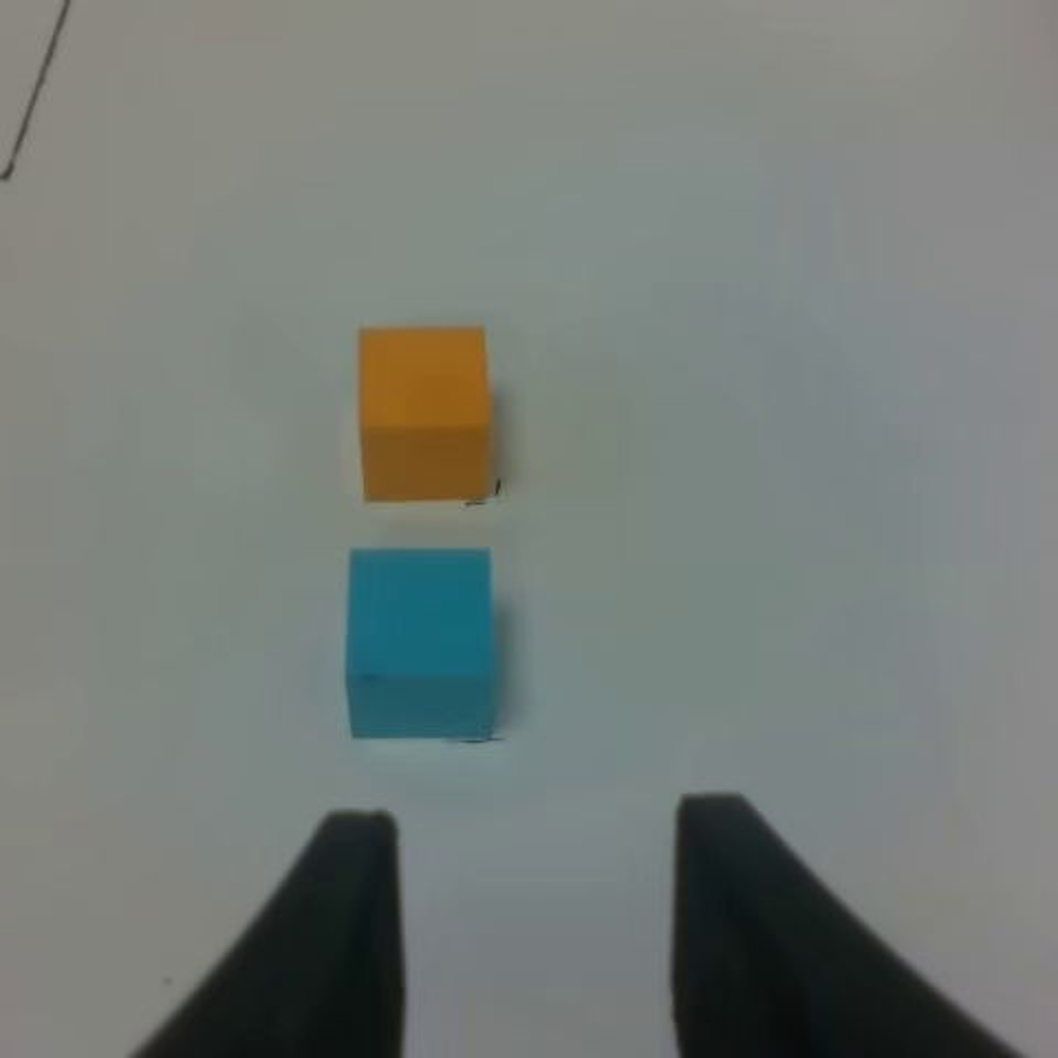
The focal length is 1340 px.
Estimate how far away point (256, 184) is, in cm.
52.5
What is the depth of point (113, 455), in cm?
44.9
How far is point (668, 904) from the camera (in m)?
0.37
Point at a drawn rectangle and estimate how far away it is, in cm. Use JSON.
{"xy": [9, 175], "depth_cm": 52.3}
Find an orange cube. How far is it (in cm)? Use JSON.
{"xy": [426, 411], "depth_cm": 41.1}
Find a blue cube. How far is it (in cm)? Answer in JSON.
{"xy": [422, 640], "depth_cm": 36.6}
